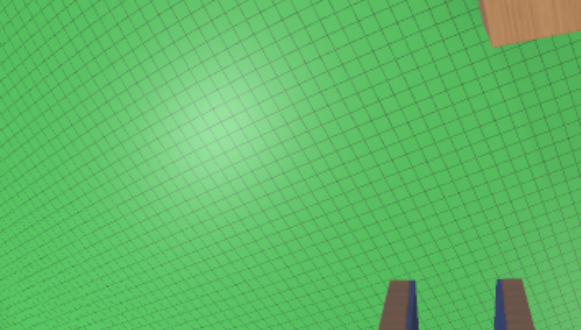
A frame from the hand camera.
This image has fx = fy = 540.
[INFO] less depth (the spot at pixel (563, 77) vs the spot at pixel (132, 68)): the spot at pixel (563, 77)
[INFO] less depth (the spot at pixel (30, 100) vs the spot at pixel (307, 43)): the spot at pixel (307, 43)
[INFO] less depth (the spot at pixel (77, 255) vs the spot at pixel (352, 243)): the spot at pixel (352, 243)
[INFO] est. distance the spot at pixel (77, 255) to the spot at pixel (132, 68): 15.8 centimeters
[INFO] Euclidean distance the spot at pixel (50, 173) to the spot at pixel (307, 43): 19.9 centimeters
